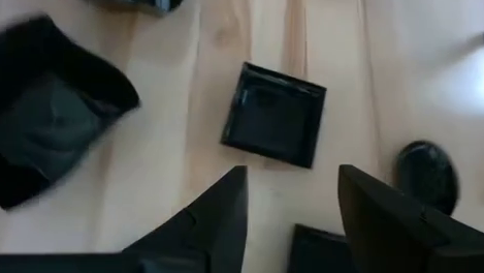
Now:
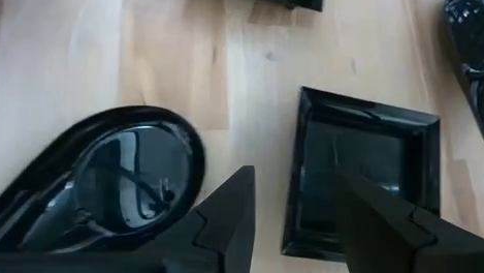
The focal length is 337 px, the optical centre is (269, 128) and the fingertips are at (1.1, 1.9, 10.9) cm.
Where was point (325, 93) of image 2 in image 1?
[313, 229]
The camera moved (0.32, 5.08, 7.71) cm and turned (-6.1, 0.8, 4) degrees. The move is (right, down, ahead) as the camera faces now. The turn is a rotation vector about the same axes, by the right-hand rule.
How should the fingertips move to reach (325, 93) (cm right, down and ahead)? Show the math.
In image 1: (313, 229)
Lens distortion: small
Without the rotation = (313, 229) rotated by (6.1, -0.8, -4) degrees = (313, 188)
Parallax in y = 188 - 93 = 95 px
Pixels from centre = 188 - 128 = 60 px
Depth = (focal length * move down - pixels from centre * move ahead) / parallax = (337 * 5.08 - 60 * 7.71) / 95 = (1711.96 - 462.6) / 95 = 1249.36 / 95 = 13.2 cm
Right of the camera = (x - centre x) * depth / focal length = (325 - 269) * 13.2 / 337 = 2.2 cm
Down from the camera = (y - centre y) * depth / focal length = (93 - 128) * 13.2 / 337 = -1.4 cm
From the fingertips = (right, down, depth) - fingertips = (2.2, -1.4, 13.2) - (1.1, 1.9, 10.9) = (1.1, -3.3, 2.3) cm
Between the fingers? no
